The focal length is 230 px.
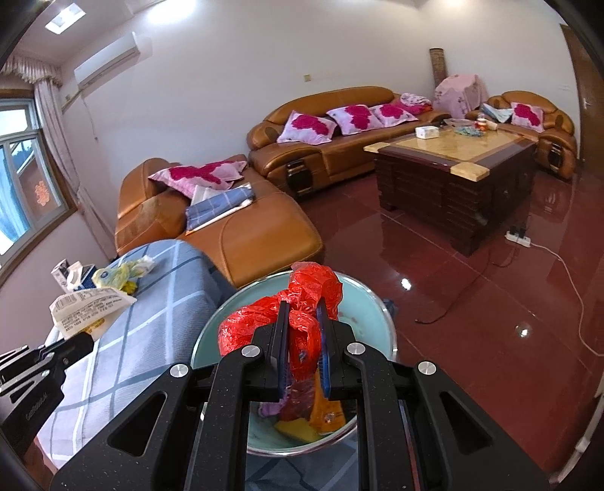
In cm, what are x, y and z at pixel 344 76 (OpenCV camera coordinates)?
(59.0, -221.5, 237.0)

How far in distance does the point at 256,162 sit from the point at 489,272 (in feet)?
6.294

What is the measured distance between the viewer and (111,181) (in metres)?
1.924

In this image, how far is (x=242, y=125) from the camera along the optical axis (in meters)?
2.276

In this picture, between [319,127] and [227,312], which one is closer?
[227,312]

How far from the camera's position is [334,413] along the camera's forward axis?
0.831 feet

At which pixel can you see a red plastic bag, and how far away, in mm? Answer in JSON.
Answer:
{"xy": [313, 283], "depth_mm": 117}

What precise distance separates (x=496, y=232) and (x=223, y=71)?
2843mm

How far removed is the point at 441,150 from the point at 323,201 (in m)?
1.033

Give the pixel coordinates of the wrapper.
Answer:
[91, 306]

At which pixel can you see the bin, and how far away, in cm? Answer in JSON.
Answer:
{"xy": [362, 302], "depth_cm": 25.1}

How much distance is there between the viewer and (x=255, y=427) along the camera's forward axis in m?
0.230

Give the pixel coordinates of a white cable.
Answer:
[569,276]

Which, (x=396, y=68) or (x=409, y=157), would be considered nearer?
(x=409, y=157)

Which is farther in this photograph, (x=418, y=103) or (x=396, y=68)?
(x=396, y=68)

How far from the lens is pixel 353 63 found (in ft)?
7.608

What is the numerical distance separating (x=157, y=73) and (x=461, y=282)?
10.281 feet

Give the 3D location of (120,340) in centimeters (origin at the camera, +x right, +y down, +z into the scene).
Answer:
(-27.8, 14.5, 26.5)

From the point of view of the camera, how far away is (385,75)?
252.0cm

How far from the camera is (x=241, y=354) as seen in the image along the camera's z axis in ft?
0.233

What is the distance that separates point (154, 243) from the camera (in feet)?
1.673
